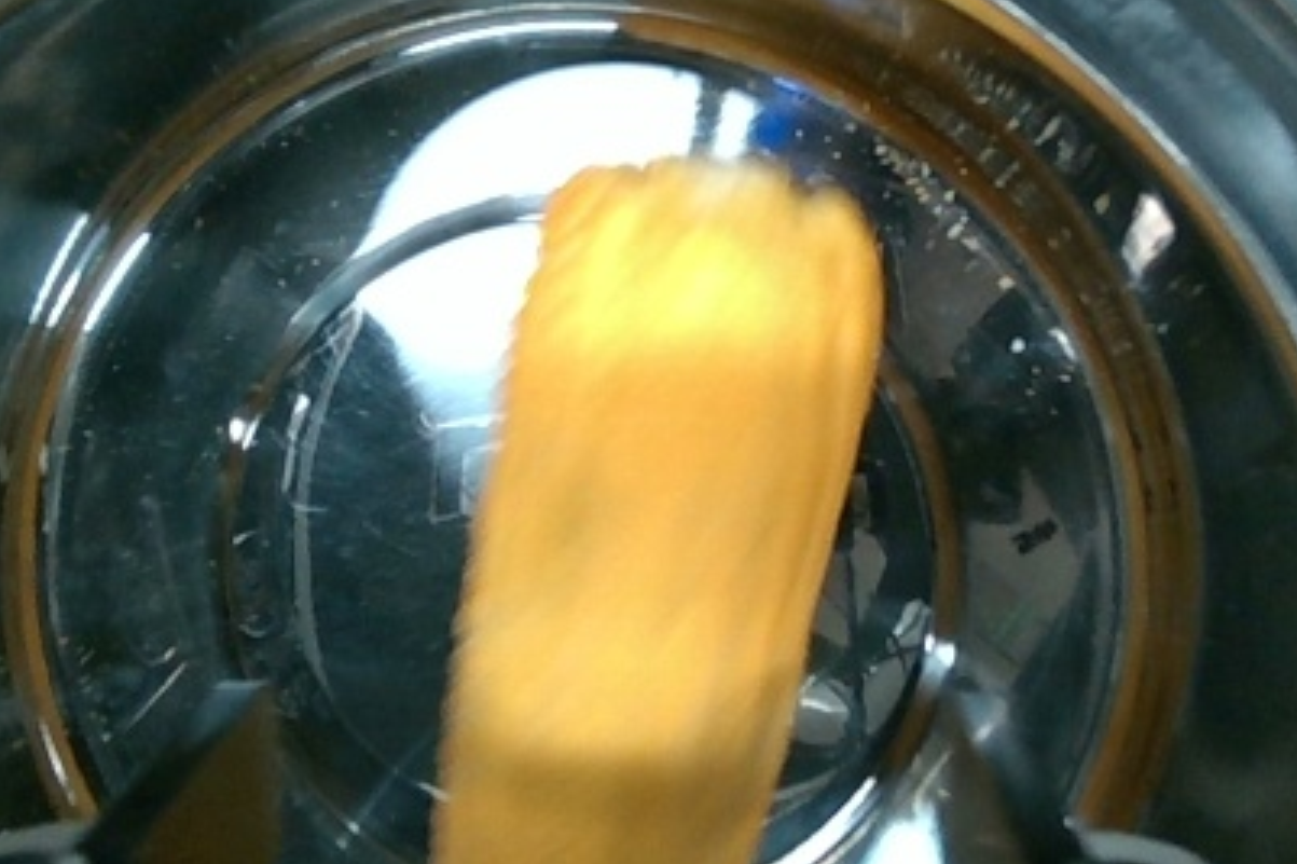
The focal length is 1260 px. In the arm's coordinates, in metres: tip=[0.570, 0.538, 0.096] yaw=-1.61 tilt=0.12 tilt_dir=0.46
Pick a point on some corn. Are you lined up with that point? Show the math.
Corn: at (648, 600)
Spot straight below the gripper: (621, 732)
Error right in the image ~ 0.004 m
Error up in the image ~ 0.018 m
Image right, in the arm's axes = (cos(yaw), sin(yaw)) = (cos(-1.61), sin(-1.61)) = (-0.039, -0.999)
Image up, in the arm's axes = (-sin(yaw), cos(yaw)) = (0.999, -0.039)
Move = error right * image right + error up * image up = 0.004 * (-0.039, -0.999) + 0.018 * (0.999, -0.039) = (0.018, -0.005) m
New position = tip + move = (0.570, 0.538) + (0.018, -0.005) = (0.588, 0.533) m
Length of the move = sqrt(0.018**2 + (-0.005)**2) = 0.019 m
Lined up (within 0.02 m)? 0.019 < 0.02, so yes
